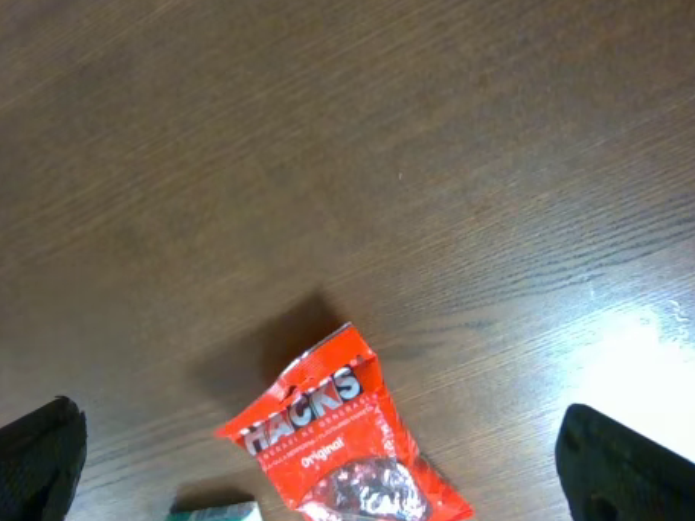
The snack bag seen at (325, 436) lies roughly 9.3 inches from the fingertips.
